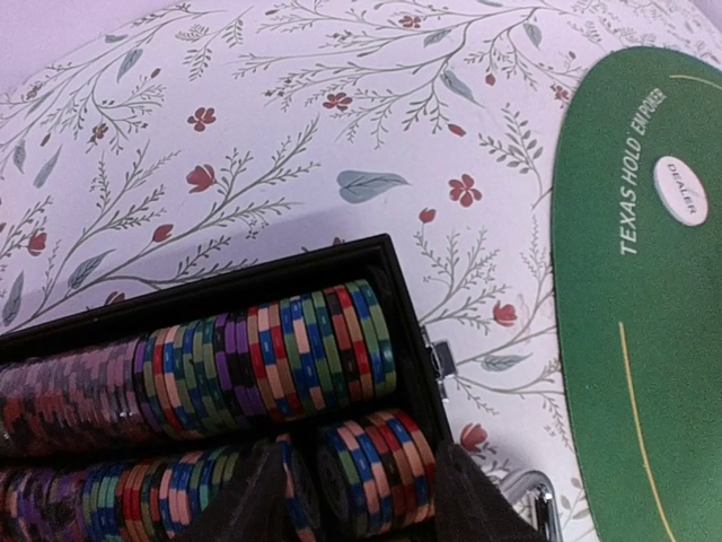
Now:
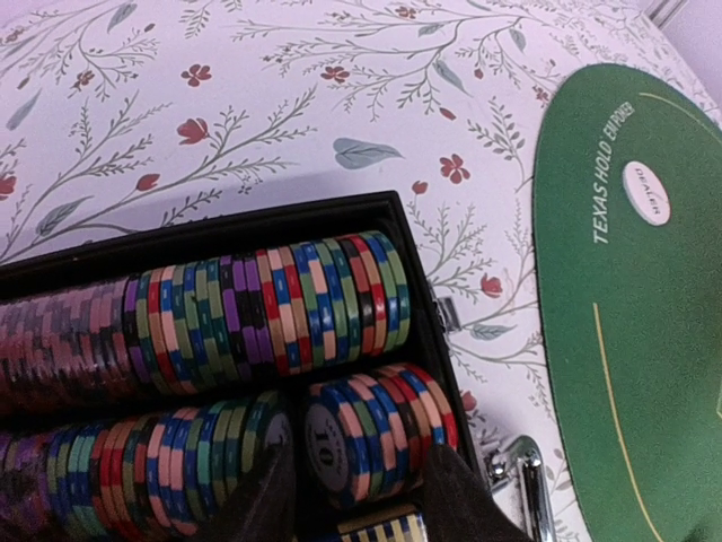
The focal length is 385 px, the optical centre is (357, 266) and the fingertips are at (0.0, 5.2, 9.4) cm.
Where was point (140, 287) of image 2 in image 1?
[147, 350]
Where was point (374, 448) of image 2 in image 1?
[357, 495]
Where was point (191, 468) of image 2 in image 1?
[195, 506]
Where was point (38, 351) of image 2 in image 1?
[67, 406]
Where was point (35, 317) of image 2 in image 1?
[63, 377]
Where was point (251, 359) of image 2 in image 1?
[246, 413]
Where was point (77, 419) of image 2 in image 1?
[106, 458]
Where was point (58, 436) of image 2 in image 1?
[91, 474]
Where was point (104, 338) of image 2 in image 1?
[119, 395]
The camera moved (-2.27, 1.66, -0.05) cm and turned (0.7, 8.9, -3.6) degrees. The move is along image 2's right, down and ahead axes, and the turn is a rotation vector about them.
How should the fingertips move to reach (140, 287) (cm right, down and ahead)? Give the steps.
In image 1: (147, 350)
Lens distortion: too large to triangulate
Depth by eye ≈ 9.4 cm
Right of the camera ≈ -6.0 cm
Down from the camera ≈ 0.6 cm
Offset = (right, down, depth) − fingertips = (-6.0, 0.6, 9.4) − (0.0, 5.2, 9.4) = (-6.0, -4.6, 0.0) cm
Is that point where the fingertips would close? no
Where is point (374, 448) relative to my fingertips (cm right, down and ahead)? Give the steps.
In image 1: (357, 495)
Lens distortion: noticeable, but triangulation still works here
With the camera's turn undone = (357, 495) rotated by (-0.7, -8.9, 3.6) degrees = (282, 503)
Disparity in x = 282 − 374 = -92 px
Pixels from centre = 282 − 357 = -75 px
Depth = (focal length × move right − pixels from centre × move ahead) ÷ disparity = (385 × (-2.27) − (-75) × (-0.05)) ÷ (-92) = (-873.95 − 3.75) ÷ (-92) = -877.7 ÷ (-92) = 9.5 cm
Right of the camera ≈ 0.5 cm
Down from the camera ≈ 4.9 cm
Offset = (right, down, depth) − fingertips = (0.5, 4.9, 9.5) − (0.0, 5.2, 9.4) = (0.5, -0.3, 0.1) cm
Is that point where the fingertips would close? yes
